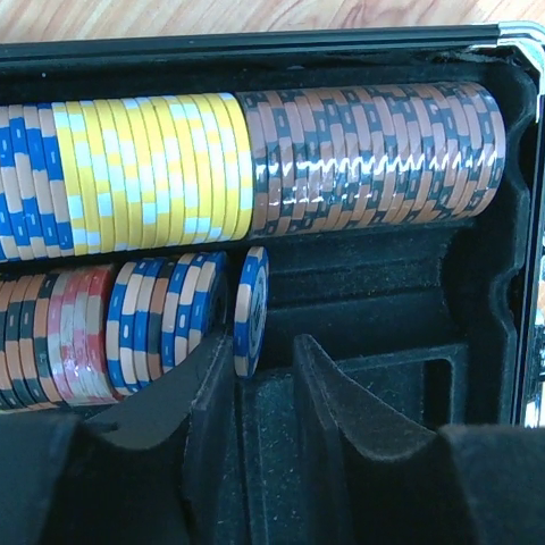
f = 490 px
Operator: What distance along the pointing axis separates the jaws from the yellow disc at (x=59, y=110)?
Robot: 2.2 cm
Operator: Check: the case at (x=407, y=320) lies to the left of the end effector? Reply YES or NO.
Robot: NO
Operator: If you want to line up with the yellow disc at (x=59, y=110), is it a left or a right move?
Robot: Left
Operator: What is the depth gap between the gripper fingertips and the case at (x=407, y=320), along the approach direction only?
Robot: 1.9 cm
